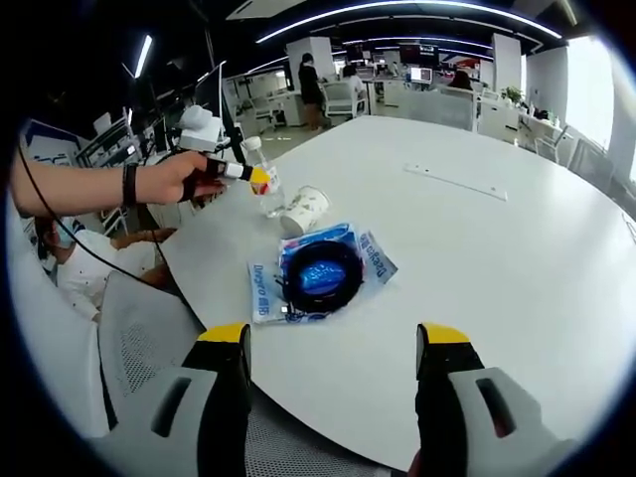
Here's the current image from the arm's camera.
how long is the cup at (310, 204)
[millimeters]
96 mm.

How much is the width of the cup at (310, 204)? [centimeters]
5.5 cm.

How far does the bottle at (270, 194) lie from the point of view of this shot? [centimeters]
41.0 cm.

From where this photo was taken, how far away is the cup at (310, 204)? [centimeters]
37.0 cm.

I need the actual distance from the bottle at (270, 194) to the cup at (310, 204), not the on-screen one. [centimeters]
9.8 cm.

